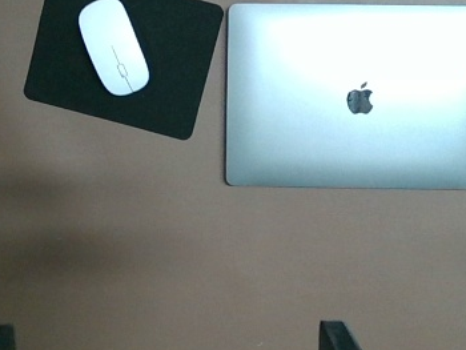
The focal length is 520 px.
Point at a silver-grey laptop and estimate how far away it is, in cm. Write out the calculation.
Pixel: (353, 96)
Endpoints: (359, 186), (362, 5)
Size in the image = √((362 − 359)² + (186 − 5)²) = 181 px
Physical size ≈ 20.8 cm
Distance from the camera = focal length × physical size / size in the image = 520 × 20.8 / 181 = 59.8 cm
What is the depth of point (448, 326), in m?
0.624
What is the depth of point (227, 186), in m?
0.618
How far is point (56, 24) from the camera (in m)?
0.604
